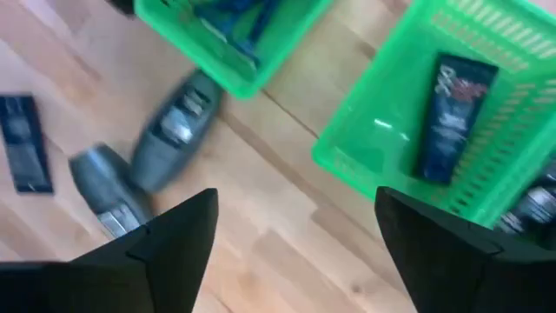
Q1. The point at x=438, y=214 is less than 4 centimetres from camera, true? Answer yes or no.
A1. No

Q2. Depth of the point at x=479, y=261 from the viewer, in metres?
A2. Estimated at 0.060 metres.

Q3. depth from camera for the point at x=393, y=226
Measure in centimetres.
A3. Somewhere near 9.4 centimetres.

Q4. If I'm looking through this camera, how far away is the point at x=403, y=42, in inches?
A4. 9.0 inches or so.

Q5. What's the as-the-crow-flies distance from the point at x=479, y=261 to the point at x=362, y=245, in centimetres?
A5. I get 19.7 centimetres.

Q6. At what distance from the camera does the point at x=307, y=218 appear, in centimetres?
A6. Estimated at 25.3 centimetres.

